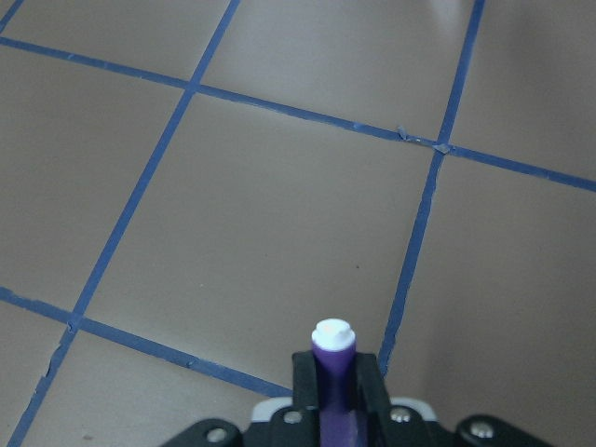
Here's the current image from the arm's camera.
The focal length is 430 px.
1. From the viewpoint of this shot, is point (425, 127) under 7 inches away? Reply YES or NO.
NO
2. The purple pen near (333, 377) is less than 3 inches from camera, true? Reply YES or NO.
NO
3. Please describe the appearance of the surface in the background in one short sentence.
It is a flat grey surface divided by a grid of blue lines.
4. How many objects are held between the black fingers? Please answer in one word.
One
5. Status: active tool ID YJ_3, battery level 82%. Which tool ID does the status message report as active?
YJ_3
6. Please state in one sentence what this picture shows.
The picture shows a black gripper holding a purple, pen-like object with a white end above a grey surface marked with blue lines.
